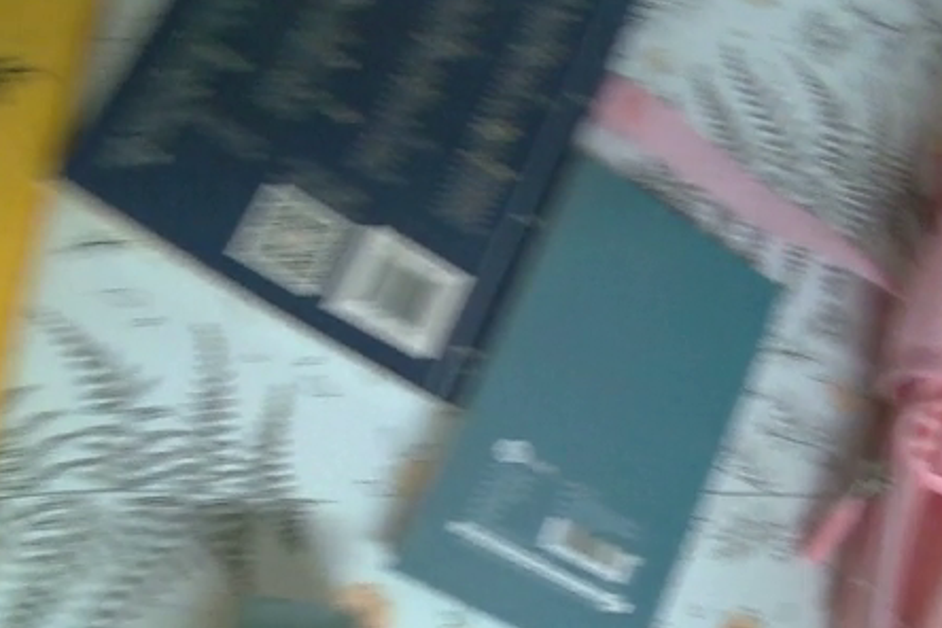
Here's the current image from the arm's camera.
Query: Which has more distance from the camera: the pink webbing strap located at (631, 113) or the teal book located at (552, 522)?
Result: The pink webbing strap.
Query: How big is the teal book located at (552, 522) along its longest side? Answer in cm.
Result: 14.7 cm.
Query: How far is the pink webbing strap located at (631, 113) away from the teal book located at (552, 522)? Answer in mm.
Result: 150 mm.
